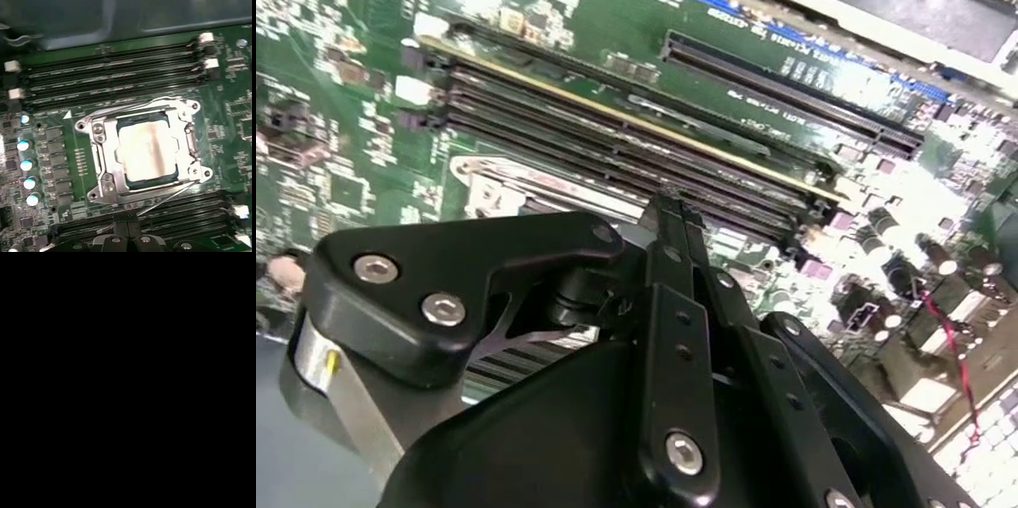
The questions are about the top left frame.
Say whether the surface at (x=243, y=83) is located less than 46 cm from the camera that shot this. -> yes
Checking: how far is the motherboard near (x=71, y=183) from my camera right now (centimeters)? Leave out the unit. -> 17.9
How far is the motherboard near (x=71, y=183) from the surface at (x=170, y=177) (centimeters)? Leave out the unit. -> 7.8
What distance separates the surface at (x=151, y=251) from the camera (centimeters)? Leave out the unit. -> 9.8
